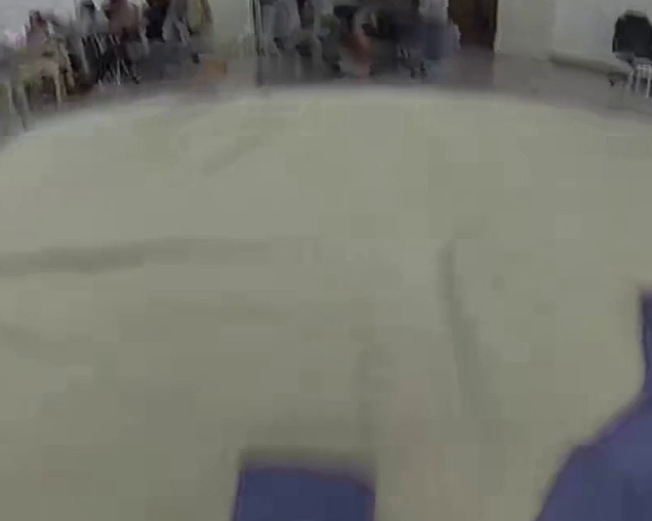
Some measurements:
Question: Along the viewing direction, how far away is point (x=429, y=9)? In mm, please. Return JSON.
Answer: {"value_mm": 5834}

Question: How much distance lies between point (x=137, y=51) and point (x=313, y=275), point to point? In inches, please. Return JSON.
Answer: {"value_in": 185.4}

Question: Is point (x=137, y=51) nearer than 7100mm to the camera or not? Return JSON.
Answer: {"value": true}

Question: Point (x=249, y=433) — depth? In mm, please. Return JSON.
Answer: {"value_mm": 299}

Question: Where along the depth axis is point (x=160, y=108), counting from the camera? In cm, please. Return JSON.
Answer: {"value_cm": 111.3}

